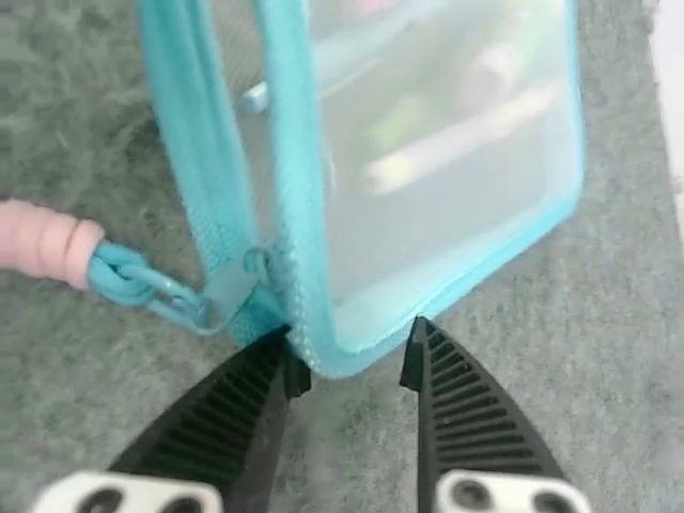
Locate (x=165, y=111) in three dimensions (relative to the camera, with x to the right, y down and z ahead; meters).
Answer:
(-0.040, -0.032, 0.113)

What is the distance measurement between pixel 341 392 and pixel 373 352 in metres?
0.039

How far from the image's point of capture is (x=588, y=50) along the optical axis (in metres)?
0.315

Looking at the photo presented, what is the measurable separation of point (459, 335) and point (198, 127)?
0.154m

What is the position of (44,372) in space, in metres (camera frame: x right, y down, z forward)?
(-0.073, 0.030, 0.121)

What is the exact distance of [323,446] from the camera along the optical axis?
17.2 centimetres

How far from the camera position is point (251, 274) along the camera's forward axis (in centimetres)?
11.9

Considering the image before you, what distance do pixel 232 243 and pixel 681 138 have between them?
1.254ft

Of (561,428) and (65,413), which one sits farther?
(561,428)

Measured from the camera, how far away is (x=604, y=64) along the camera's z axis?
12.82 inches

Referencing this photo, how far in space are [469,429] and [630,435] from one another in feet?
0.950

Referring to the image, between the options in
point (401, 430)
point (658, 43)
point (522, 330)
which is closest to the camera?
point (401, 430)

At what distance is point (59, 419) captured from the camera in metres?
0.123

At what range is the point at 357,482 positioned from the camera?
0.181m

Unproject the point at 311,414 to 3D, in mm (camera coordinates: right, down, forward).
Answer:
(-9, 57, 170)

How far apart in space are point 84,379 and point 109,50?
89mm

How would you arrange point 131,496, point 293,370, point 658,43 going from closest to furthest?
point 131,496 → point 293,370 → point 658,43

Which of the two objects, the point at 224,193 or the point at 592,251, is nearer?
the point at 224,193

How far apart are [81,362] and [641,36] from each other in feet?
1.434

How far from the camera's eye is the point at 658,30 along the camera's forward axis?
0.356 meters

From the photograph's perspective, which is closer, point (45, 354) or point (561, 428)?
point (45, 354)

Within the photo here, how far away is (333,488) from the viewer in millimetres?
174

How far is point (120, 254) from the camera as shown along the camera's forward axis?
0.403 ft
